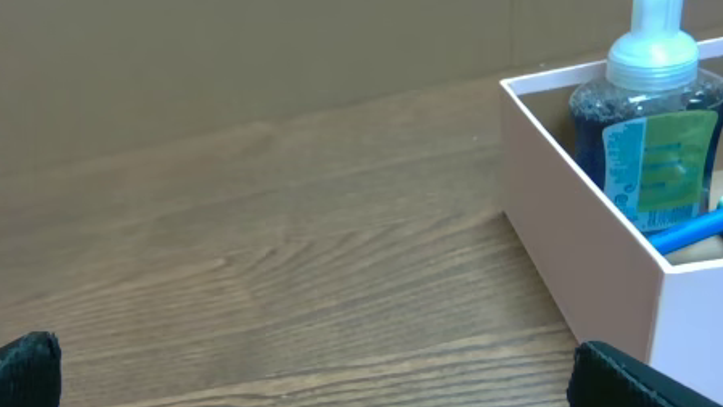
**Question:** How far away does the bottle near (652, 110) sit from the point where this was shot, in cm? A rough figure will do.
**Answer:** 29 centimeters

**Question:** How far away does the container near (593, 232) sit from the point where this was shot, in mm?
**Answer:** 241 millimeters

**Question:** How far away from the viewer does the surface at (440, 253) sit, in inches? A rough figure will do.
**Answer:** 15 inches

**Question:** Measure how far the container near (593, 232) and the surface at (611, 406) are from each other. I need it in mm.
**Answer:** 166 millimeters

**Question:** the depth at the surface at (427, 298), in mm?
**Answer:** 337 millimeters

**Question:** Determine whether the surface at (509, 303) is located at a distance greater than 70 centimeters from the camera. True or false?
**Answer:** false

